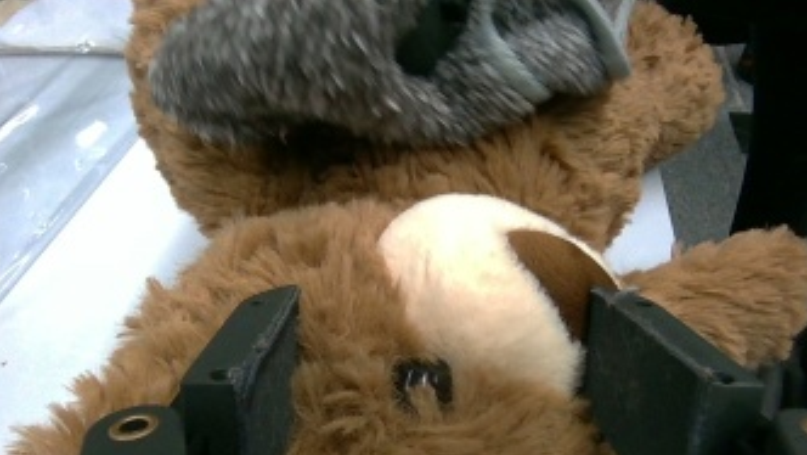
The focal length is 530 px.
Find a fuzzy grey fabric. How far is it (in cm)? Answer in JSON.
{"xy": [273, 64], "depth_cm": 11.1}
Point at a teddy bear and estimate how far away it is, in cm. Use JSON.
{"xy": [436, 237], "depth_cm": 12.2}
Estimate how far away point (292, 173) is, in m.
0.157
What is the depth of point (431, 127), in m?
0.133
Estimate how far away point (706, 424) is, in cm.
6.9
